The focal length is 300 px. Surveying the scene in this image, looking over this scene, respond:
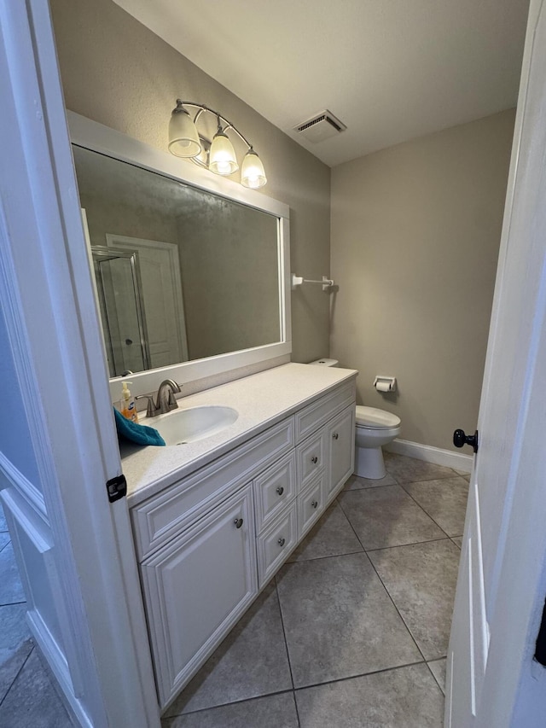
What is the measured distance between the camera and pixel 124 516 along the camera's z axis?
2.32ft

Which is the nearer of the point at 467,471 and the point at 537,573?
the point at 537,573

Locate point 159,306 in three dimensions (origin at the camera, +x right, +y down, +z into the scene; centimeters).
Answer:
(-53, -27, 140)

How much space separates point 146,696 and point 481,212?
2.84m

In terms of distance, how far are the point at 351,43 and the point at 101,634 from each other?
2321mm

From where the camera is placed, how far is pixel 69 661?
877mm

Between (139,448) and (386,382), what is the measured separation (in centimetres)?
203

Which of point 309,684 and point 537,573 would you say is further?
point 309,684

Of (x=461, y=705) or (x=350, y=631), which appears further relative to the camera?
(x=350, y=631)

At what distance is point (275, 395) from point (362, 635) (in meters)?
1.04

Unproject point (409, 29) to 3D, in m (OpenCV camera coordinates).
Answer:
(0.59, -1.45, 1.29)

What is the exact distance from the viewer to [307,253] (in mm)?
2340

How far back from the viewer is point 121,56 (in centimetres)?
114

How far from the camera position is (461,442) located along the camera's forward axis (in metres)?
0.83

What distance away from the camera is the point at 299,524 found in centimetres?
153

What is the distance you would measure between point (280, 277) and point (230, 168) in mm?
736

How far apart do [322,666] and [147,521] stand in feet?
3.03

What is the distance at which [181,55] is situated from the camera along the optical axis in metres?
1.35

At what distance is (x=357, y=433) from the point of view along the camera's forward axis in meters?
2.14

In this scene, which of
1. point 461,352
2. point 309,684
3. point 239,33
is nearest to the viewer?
point 309,684

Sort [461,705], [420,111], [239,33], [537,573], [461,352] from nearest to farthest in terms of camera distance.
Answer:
[537,573], [461,705], [239,33], [420,111], [461,352]

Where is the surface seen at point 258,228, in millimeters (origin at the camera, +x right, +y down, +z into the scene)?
(-96, -872, 1906)

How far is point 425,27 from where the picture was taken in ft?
4.20
